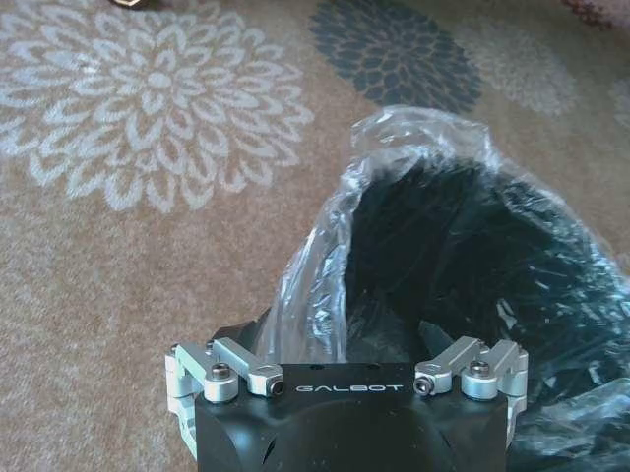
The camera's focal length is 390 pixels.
Input: How far off is the crumpled liner near x=414, y=177 from whoever took this picture?
Output: Somewhere near 25.3 cm.
Input: distance from camera to pixel x=577, y=72?
Output: 97.3 cm from the camera.
Input: What's the distance to pixel x=225, y=160 from the camera position?
Output: 51.7 cm or so.
Input: Relative to pixel x=111, y=148, how far back does pixel x=362, y=113 sit?
Output: It's 17.6 cm farther away.
Input: I want to know how far pixel x=313, y=151 is from the camera.
Output: Roughly 57.2 cm from the viewpoint.
Input: Please verify whether the lens is less than 30 cm from pixel x=596, y=202. True or false?
Output: False
